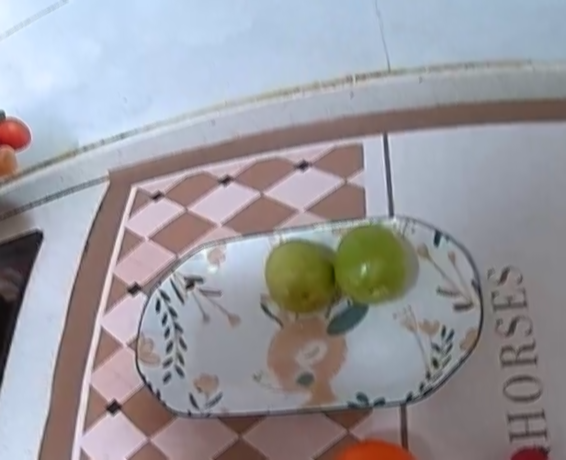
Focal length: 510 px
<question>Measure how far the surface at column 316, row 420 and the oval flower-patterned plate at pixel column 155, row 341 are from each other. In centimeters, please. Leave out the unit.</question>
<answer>15.5</answer>
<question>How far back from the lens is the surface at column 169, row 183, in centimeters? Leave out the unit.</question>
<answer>56.5</answer>
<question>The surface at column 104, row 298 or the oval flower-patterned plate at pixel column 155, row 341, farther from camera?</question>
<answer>surface at column 104, row 298</answer>
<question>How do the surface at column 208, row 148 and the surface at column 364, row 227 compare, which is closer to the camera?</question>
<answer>surface at column 364, row 227</answer>
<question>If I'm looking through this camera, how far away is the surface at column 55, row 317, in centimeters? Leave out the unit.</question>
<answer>50.5</answer>
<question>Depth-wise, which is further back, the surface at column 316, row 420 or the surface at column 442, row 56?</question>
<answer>surface at column 442, row 56</answer>
